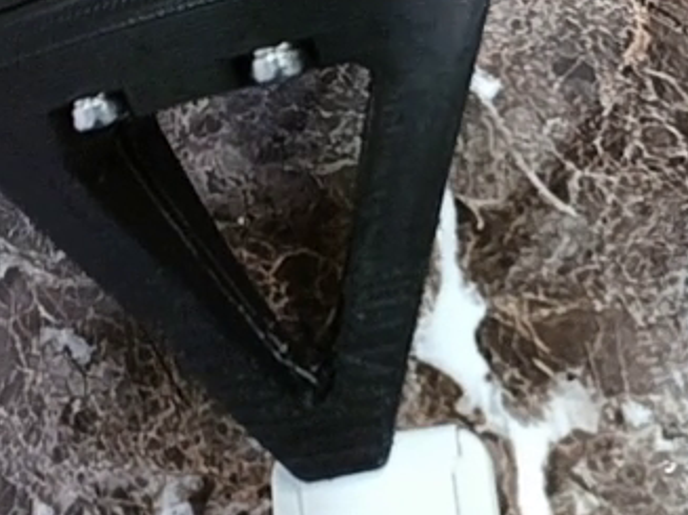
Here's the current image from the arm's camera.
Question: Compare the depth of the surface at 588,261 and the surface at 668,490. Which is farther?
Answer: surface at 588,261

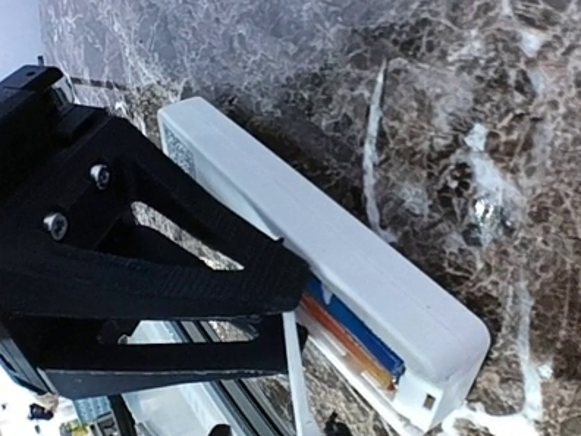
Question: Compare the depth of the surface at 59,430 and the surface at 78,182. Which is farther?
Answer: surface at 59,430

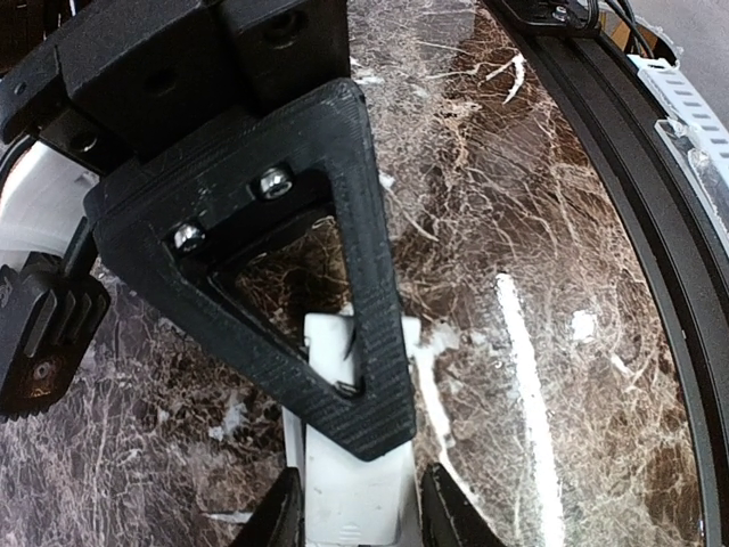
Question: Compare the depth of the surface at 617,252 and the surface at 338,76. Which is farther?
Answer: surface at 617,252

